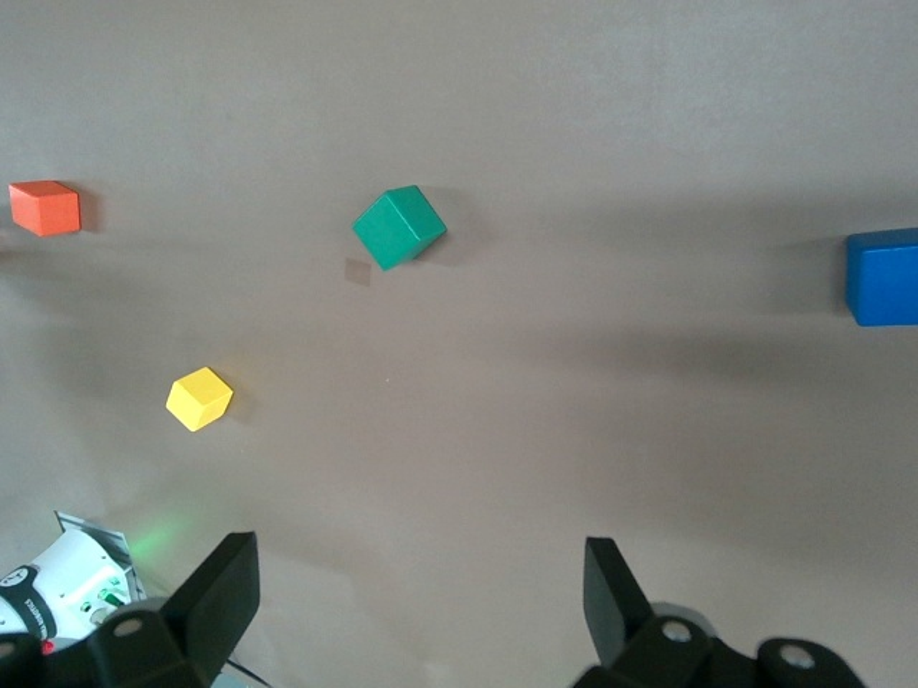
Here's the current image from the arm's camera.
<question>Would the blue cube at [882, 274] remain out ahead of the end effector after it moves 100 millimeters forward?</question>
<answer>yes</answer>
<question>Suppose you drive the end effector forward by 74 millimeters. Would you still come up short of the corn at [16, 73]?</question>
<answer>not in this picture</answer>
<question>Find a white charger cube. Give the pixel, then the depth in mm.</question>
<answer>not in this picture</answer>
